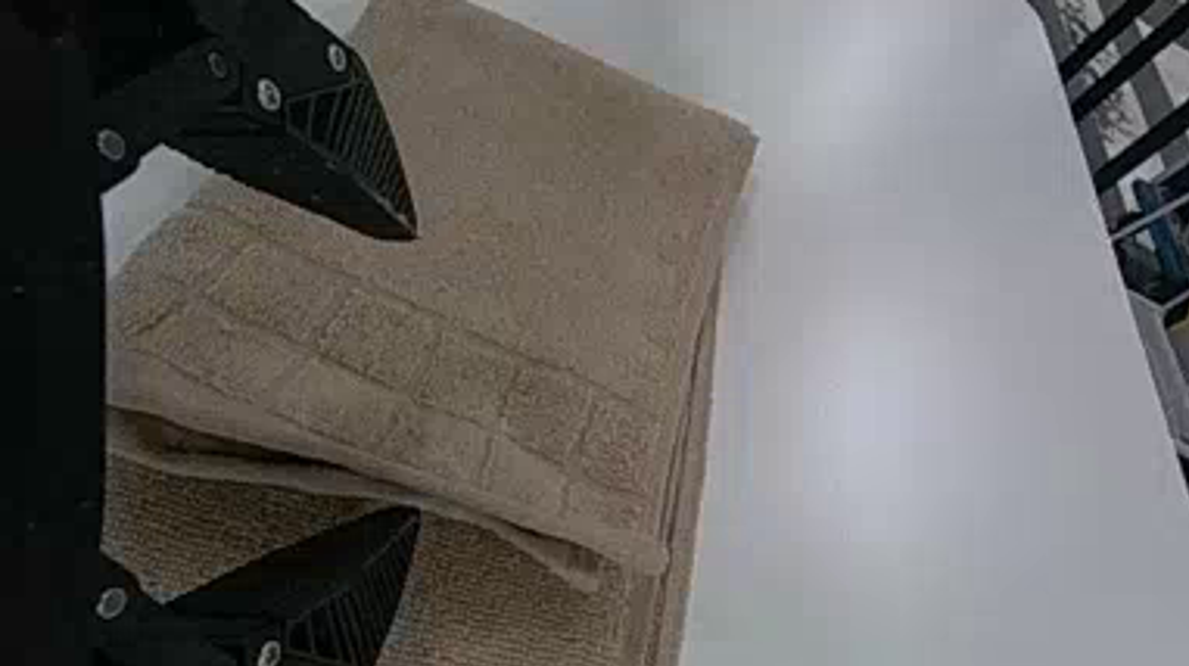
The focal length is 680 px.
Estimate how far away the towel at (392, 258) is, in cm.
24.1
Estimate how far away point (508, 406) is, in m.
0.23
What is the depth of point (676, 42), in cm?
38.9
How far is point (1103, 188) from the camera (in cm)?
195.5
